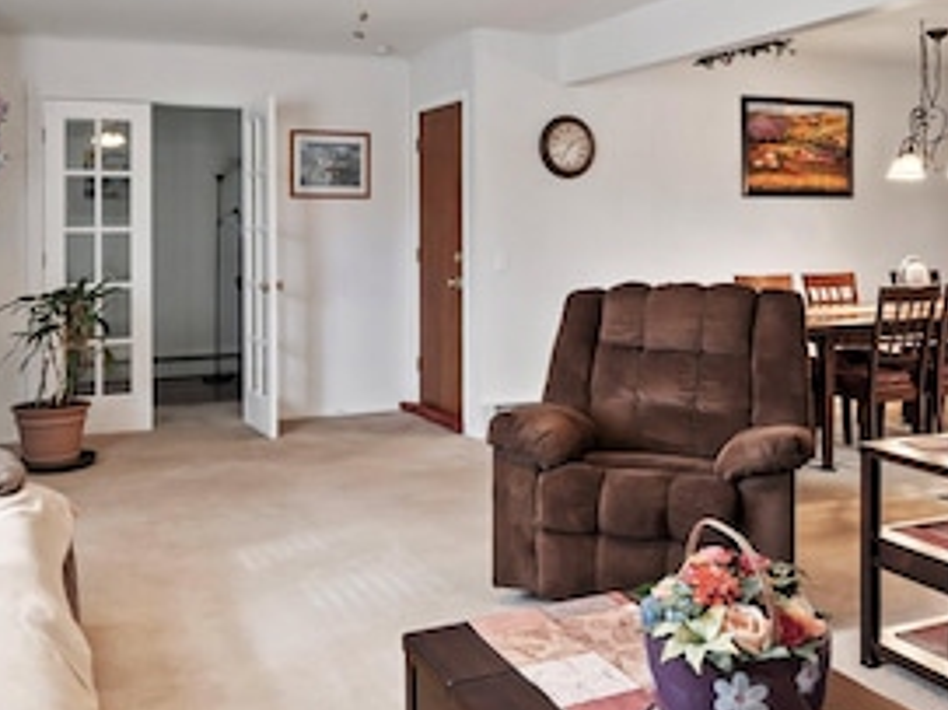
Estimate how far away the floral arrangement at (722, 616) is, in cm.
146.3
